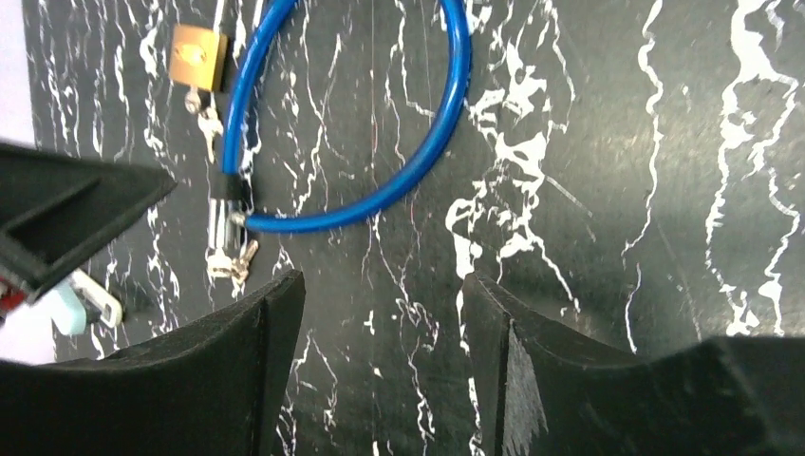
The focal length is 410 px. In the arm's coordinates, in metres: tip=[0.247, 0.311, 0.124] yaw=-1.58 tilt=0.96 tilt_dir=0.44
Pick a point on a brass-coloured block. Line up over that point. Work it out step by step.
Brass-coloured block: at (199, 45)
Where the gripper would land: (484, 255)
Gap right in the image ≈ -0.228 m
Gap up in the image ≈ 0.161 m
Image right, in the arm's axes = (cos(yaw), sin(yaw)) = (cos(-1.58), sin(-1.58)) = (-0.009, -1.000)
Image up, in the arm's axes = (-sin(yaw), cos(yaw)) = (1.000, -0.009)
Move = gap right × image right + gap up × image up = -0.228 × (-0.009, -1.000) + 0.161 × (1.000, -0.009) = (0.163, 0.227) m
New position = tip + move = (0.247, 0.311) + (0.163, 0.227) = (0.410, 0.538) m
Distance to move = √(0.163² + 0.227²) = 0.279 m
Already lined up (within 0.02 m)? 0.279 ≥ 0.02, so no
